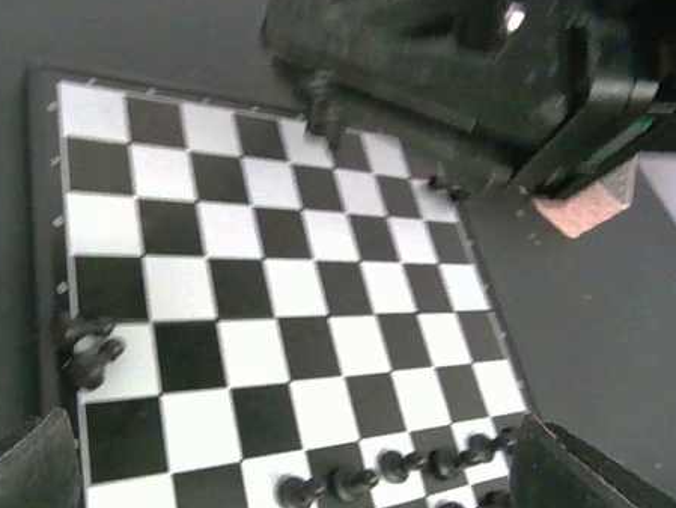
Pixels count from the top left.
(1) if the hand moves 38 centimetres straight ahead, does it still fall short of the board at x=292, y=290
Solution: No.
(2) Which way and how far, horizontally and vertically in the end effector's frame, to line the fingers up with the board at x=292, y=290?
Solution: In the gripper's frame, pointing the fingers straight at the board at x=292, y=290 calls for a shift of 0.004 metres to the left and 0.078 metres down.
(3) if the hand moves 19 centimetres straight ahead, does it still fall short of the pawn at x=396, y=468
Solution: No.
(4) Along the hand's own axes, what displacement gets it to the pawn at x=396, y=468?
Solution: In the end effector's own frame, reaching the pawn at x=396, y=468 takes a move of 0.046 metres to the right, 0.142 metres down and 0.135 metres forward.
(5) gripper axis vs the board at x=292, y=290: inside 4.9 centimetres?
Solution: No.
